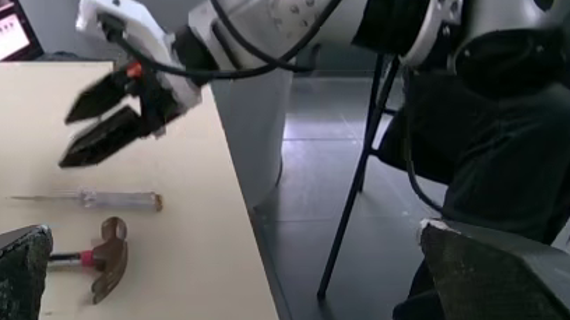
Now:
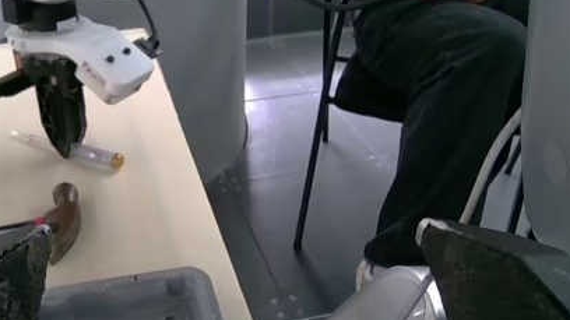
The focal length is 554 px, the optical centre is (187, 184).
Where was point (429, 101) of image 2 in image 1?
[479, 169]
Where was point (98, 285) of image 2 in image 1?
out of view
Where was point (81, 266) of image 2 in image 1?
[126, 310]
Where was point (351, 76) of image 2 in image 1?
[396, 130]
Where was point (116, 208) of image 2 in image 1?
[164, 252]
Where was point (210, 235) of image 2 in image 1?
[260, 294]
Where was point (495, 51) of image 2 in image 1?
[554, 126]
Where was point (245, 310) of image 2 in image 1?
out of view
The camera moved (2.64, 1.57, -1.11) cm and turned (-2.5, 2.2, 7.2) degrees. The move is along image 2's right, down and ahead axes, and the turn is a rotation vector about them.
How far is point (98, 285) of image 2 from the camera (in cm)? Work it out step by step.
In image 1: out of view, so can't triangulate
Estimated depth ≈ 31.9 cm
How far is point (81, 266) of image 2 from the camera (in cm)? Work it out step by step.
In image 1: (126, 310)
Lens distortion: small
Corrected for the turn = (126, 310) rotated by (2.5, -2.2, -7.2) degrees = (120, 293)
Shift in x = 120 - 81 = 39 px
Pixels from centre = 120 - 187 = -67 px
Depth = (focal length * move right - pixels from centre * move ahead) / shift = (554 * 2.64 - (-67) * (-1.11)) / 39 = (1462.56 - 74.37) / 39 = 1388.19 / 39 = 35.6 cm
